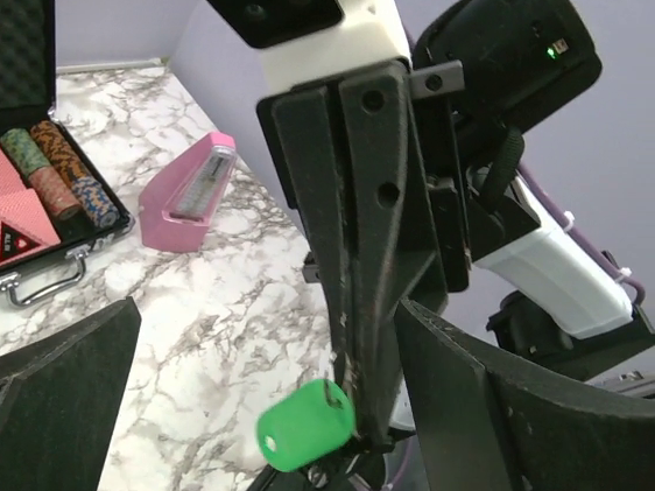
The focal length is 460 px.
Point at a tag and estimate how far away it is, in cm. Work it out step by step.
Pixel: (16, 243)
Edge pixels: (7, 224), (20, 254)
Size in pixels = sqrt((20 - 7)**2 + (254 - 224)**2) = 33 px
Actual size ~ 4.1 cm
Depth = focal length * actual size / size in pixels = 460 * 4.1 / 33 = 57.2 cm
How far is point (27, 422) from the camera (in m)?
0.086
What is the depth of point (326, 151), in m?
0.165
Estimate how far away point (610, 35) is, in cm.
58.9
